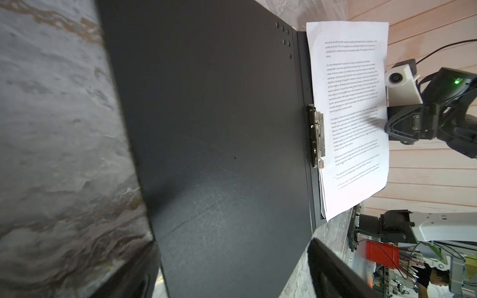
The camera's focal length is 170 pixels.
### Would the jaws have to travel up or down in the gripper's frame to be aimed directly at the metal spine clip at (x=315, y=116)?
Up

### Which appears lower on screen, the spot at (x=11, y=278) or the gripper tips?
The spot at (x=11, y=278)

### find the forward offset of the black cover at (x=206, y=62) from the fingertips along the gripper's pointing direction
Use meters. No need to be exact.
0.08 meters

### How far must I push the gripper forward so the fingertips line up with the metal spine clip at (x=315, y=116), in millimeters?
192 millimeters

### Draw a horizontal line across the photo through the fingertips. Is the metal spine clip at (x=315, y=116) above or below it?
Above

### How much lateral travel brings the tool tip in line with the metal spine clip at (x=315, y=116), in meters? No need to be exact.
Right by 0.13 meters

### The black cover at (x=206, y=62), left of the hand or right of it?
Left

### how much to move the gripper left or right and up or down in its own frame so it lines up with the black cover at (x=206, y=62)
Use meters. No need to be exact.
Left by 0.02 meters and up by 0.09 meters

